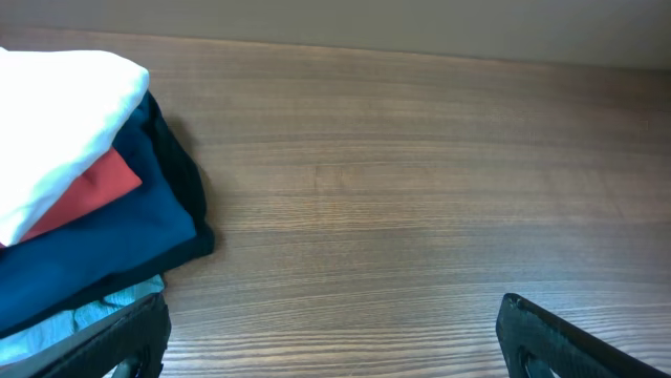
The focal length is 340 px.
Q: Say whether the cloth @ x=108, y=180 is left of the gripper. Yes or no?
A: yes
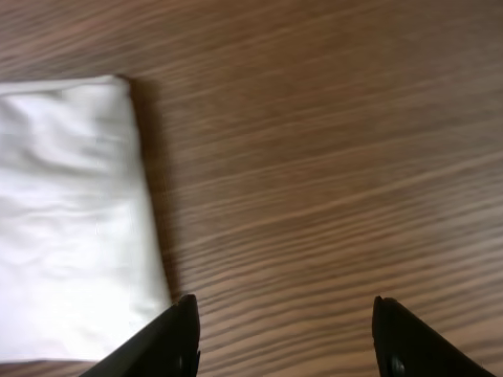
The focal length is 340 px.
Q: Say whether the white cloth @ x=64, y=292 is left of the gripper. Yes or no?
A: yes
